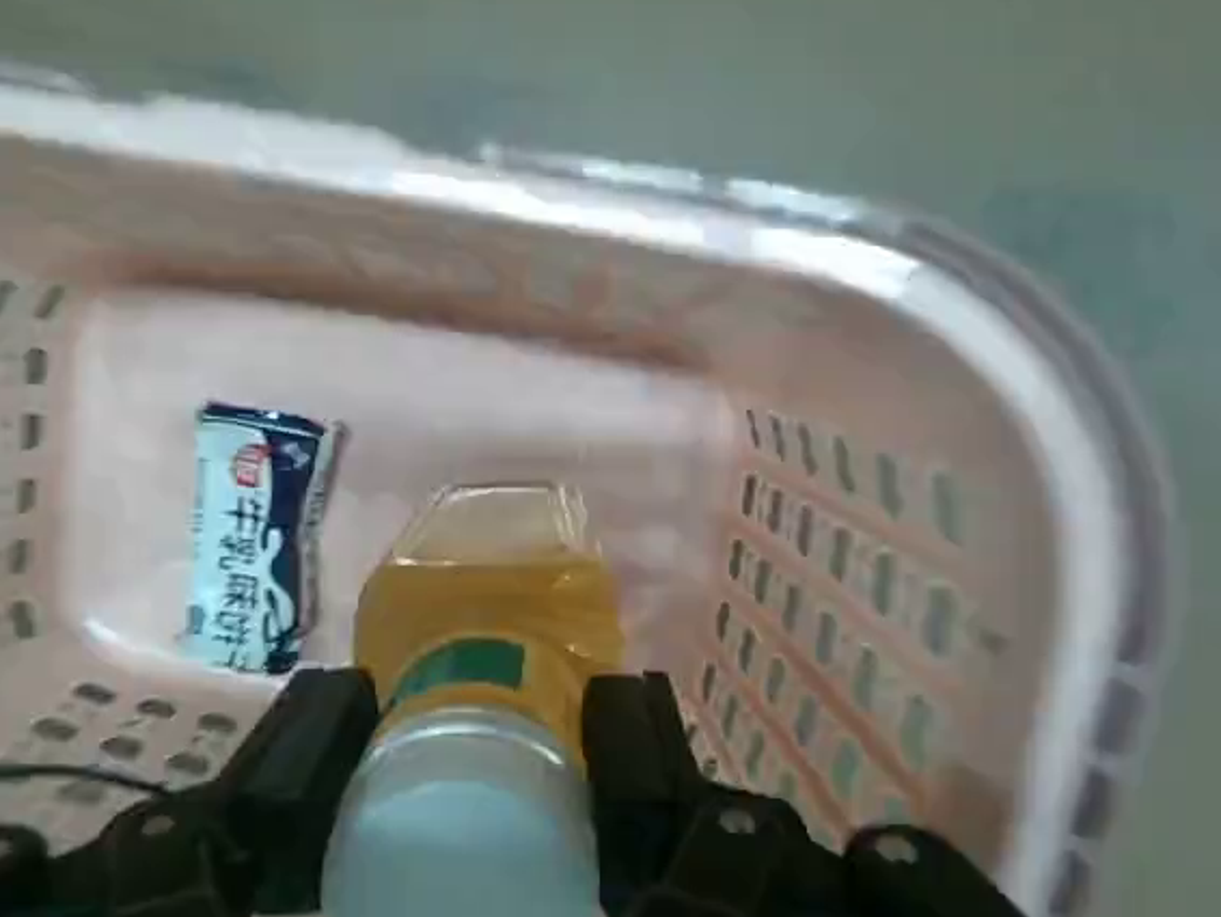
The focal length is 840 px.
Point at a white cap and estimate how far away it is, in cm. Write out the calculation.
Pixel: (460, 851)
Opposite edges: (335, 830), (592, 830)
Size in pixels = 592 - 335 = 257 px
True size ≈ 3.3 cm
Depth = focal length * true size / size in pixels = 840 * 3.3 / 257 = 10.8 cm
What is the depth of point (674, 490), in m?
0.30
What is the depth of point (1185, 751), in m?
0.31
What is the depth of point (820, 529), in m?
0.22
